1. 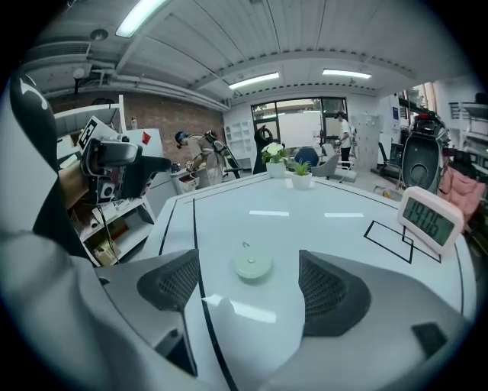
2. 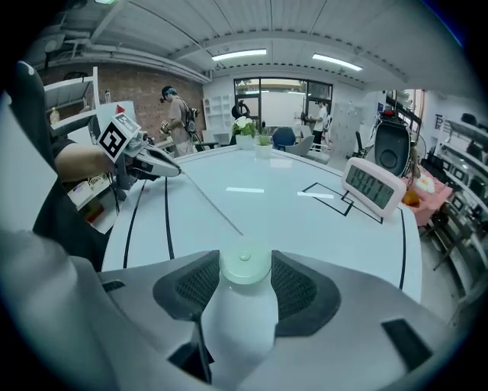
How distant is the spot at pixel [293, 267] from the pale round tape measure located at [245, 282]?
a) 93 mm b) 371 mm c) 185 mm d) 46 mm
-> d)
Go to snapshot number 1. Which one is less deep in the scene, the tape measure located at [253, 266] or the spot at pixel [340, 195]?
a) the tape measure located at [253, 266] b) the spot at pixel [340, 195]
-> a)
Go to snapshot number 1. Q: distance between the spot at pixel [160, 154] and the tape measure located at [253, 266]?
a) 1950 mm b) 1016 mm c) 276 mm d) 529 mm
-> a)
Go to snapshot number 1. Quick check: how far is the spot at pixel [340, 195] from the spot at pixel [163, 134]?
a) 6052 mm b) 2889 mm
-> b)
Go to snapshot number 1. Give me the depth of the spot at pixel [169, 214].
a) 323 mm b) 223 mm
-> a)
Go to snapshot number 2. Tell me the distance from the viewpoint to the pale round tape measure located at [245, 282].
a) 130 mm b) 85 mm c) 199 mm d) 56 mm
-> b)
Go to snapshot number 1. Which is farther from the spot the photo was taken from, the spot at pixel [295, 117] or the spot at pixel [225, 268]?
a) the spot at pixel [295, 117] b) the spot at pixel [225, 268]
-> a)
